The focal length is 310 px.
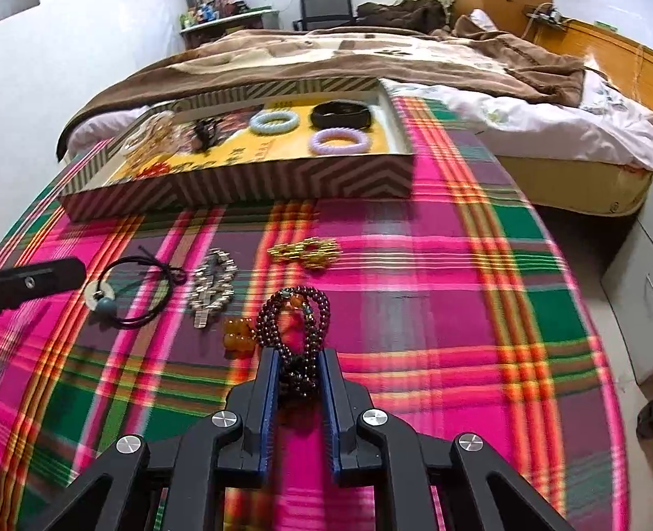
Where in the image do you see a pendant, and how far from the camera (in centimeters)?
[130, 289], 17.3 centimeters

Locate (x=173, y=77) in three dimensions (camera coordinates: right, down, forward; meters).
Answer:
(-0.451, -0.588, 0.755)

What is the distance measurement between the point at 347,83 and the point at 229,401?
38.6 cm

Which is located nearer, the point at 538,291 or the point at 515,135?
the point at 538,291

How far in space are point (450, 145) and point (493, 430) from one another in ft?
0.833

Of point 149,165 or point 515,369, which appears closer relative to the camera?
point 515,369

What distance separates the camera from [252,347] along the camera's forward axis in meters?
0.141

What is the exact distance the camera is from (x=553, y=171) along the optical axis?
58.7 centimetres

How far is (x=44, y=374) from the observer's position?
0.418 ft

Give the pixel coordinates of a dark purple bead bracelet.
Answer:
(293, 310)

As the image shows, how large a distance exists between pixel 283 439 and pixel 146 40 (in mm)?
2484

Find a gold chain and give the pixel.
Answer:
(306, 252)

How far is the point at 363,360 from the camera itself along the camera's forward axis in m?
0.136

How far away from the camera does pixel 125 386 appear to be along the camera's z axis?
12.7 cm

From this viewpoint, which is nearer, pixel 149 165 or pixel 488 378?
pixel 488 378

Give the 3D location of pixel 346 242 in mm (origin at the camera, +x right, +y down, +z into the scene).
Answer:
(12, -14, 189)

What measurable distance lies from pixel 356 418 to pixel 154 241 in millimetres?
192

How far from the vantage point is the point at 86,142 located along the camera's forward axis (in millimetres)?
639

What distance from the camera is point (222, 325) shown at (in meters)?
0.152

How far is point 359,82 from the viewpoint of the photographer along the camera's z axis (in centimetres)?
35.0
